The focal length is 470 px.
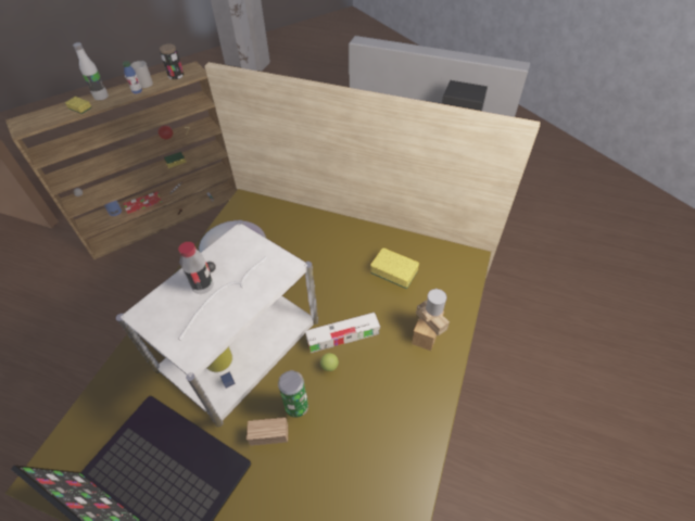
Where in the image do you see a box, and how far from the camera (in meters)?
(342, 332), 1.151 meters

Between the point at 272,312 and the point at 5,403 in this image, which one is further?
the point at 5,403

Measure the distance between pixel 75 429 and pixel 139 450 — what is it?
0.173 m

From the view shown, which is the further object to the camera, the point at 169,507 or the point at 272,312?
the point at 272,312

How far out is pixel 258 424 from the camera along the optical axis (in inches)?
39.63

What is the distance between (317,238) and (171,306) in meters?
0.545

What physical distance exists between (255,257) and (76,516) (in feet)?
1.860

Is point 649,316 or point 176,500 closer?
point 176,500

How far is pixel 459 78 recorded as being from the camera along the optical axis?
2.064m

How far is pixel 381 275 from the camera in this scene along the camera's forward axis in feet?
4.251

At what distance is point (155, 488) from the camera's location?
95.3 centimetres

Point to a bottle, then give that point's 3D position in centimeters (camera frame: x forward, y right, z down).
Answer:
[196,268], at (92.6, -30.1, 1.6)

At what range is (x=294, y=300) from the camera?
4.148 ft

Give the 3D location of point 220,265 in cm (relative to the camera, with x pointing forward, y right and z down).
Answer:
(103.9, -28.2, 1.1)

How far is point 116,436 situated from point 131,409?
0.222 feet

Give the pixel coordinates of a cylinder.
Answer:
(436, 302)

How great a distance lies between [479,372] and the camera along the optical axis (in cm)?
200.7

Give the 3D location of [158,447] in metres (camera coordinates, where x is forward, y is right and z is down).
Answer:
(1.007, -0.410, 0.405)

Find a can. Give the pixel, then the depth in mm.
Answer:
(293, 393), 956 mm

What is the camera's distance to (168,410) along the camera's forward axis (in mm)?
1059

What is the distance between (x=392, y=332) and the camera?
47.03 inches
